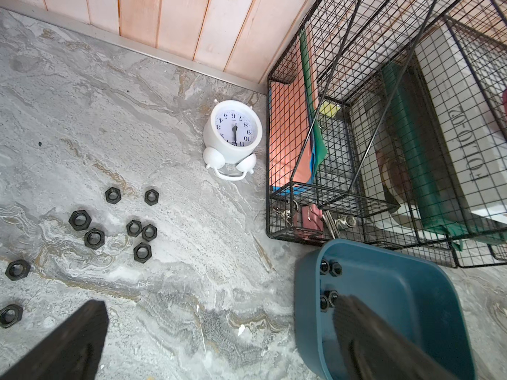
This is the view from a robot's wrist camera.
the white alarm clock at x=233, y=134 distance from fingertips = 29.7 centimeters
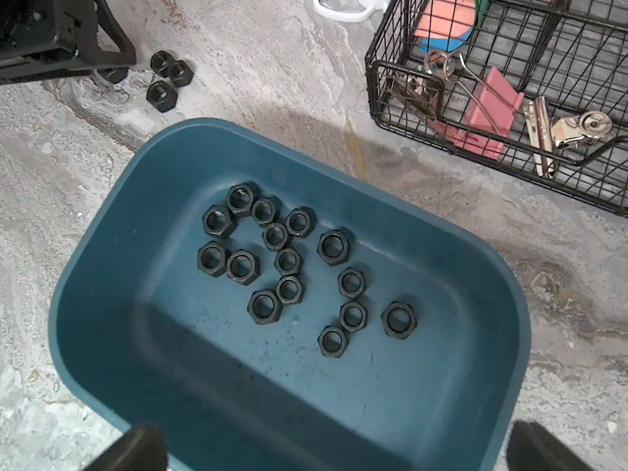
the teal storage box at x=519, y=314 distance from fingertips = 12.6 centimeters
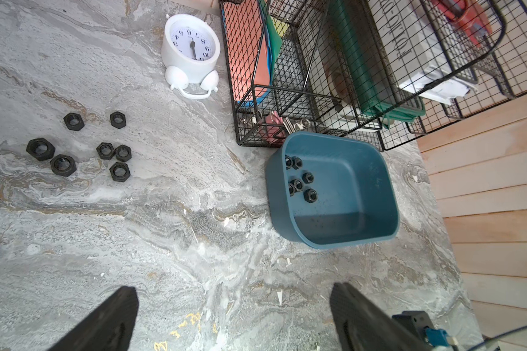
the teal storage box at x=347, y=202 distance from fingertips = 38.0 centimeters
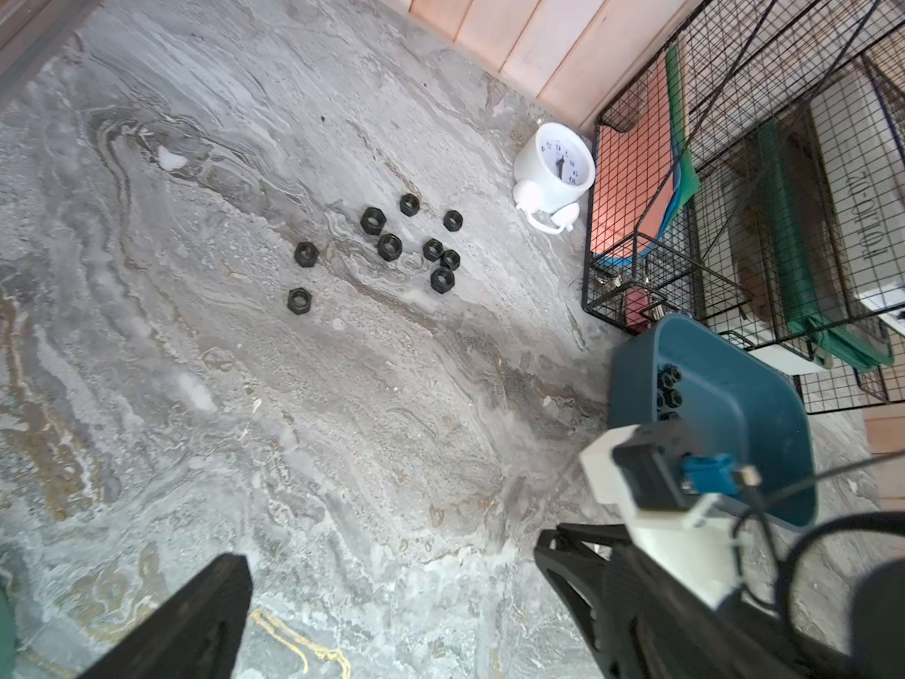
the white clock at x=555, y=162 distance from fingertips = 44.7 centimeters
